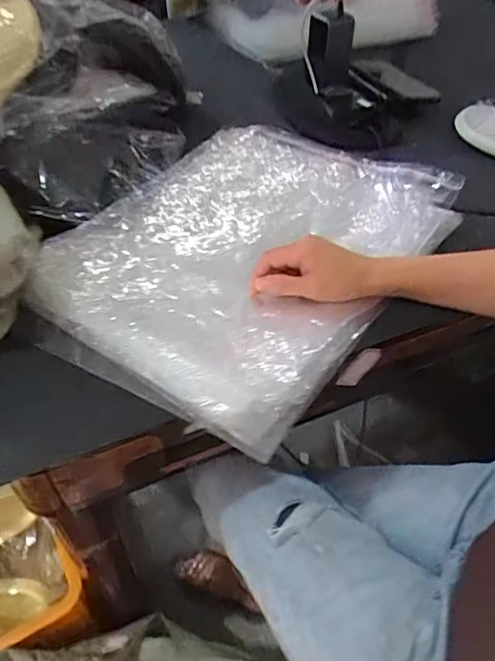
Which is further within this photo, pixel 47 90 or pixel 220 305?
pixel 47 90

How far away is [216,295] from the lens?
526mm

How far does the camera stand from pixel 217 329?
1.599 feet

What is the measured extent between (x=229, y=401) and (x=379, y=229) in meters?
0.300

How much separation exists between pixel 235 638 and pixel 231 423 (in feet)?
2.528

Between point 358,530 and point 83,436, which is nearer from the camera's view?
point 83,436

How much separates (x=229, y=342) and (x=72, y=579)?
1.472 feet

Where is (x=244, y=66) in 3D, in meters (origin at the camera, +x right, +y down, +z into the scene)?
(-0.006, -0.489, 0.981)

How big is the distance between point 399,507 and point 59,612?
45.5cm

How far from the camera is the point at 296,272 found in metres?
0.524

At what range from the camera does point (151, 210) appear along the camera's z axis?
60.5 centimetres

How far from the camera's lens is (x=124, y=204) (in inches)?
23.46

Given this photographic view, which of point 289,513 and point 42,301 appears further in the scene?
point 289,513

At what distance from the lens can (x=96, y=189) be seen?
593 mm

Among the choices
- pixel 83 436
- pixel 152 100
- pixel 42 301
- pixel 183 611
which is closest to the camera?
pixel 83 436

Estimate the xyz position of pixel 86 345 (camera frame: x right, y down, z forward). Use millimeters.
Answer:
(-143, 14, 467)

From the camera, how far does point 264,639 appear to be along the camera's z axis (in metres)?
1.003

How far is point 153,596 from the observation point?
38.98 inches

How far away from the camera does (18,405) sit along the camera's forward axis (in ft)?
1.461

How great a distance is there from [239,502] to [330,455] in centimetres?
73.1

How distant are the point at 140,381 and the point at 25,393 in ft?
0.344

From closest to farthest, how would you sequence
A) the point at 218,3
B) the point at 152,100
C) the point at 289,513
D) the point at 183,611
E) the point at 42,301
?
the point at 42,301 < the point at 289,513 < the point at 152,100 < the point at 183,611 < the point at 218,3

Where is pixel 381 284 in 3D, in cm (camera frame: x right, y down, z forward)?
(13.3, -4.6, 52.4)
